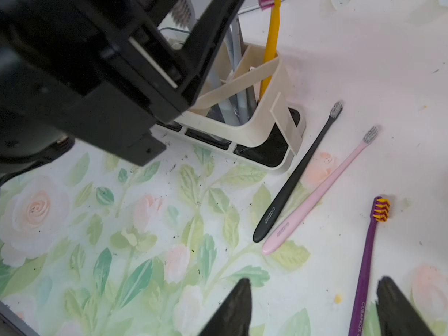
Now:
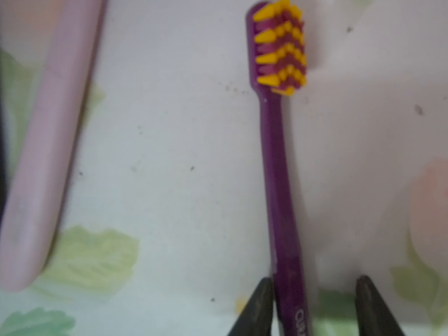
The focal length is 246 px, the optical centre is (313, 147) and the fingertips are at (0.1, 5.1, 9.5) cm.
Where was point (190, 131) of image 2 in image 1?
[344, 222]
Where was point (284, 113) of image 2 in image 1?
[376, 227]
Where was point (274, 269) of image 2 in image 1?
[359, 281]
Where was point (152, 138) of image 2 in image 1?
[331, 220]
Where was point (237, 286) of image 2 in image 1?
[339, 287]
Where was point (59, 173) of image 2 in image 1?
[297, 220]
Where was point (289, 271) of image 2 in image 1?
[364, 284]
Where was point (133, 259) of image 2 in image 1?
[305, 260]
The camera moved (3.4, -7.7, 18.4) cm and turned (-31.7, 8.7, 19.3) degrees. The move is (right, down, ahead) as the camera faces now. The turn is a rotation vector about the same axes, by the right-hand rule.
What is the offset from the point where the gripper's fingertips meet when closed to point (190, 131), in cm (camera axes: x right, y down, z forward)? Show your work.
Match in image 1: (344, 222)
Lens distortion: small
Without the rotation = (344, 222) rotated by (31.7, -8.7, -19.3) degrees = (306, 77)
Disparity in x = 306 − 190 = 116 px
Pixels from centre = 306 − 313 = -7 px
Depth = (focal length × move right − pixels from centre × move ahead) ÷ disparity = (246 × 3.4 − (-7) × 18.4) ÷ 116 = (836.4 − (-128.8)) ÷ 116 = 965.2 ÷ 116 = 8.3 cm
Right of the camera = (x − centre x) × depth ÷ focal length = (190 − 313) × 8.3 ÷ 246 = -4.2 cm
Down from the camera = (y − centre y) × depth ÷ focal length = (131 − 147) × 8.3 ÷ 246 = -0.5 cm
Offset = (right, down, depth) − fingertips = (-4.2, -0.5, 8.3) − (0.1, 5.1, 9.5) = (-4.3, -5.6, -1.2) cm
Would the fingertips close on that exact spot? no
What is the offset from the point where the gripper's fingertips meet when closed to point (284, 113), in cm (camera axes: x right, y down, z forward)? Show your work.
Match in image 1: (376, 227)
Lens distortion: small
Without the rotation = (376, 227) rotated by (31.7, -8.7, -19.3) degrees = (336, 71)
Disparity in x = 336 − 284 = 52 px
Pixels from centre = 336 − 313 = 23 px
Depth = (focal length × move right − pixels from centre × move ahead) ÷ disparity = (246 × 3.4 − 23 × 18.4) ÷ 52 = (836.4 − 423.2) ÷ 52 = 413.2 ÷ 52 = 7.9 cm
Right of the camera = (x − centre x) × depth ÷ focal length = (284 − 313) × 7.9 ÷ 246 = -0.9 cm
Down from the camera = (y − centre y) × depth ÷ focal length = (113 − 147) × 7.9 ÷ 246 = -1.1 cm
Offset = (right, down, depth) − fingertips = (-0.9, -1.1, 7.9) − (0.1, 5.1, 9.5) = (-1.0, -6.2, -1.6) cm
Would the fingertips close on that exact spot? no
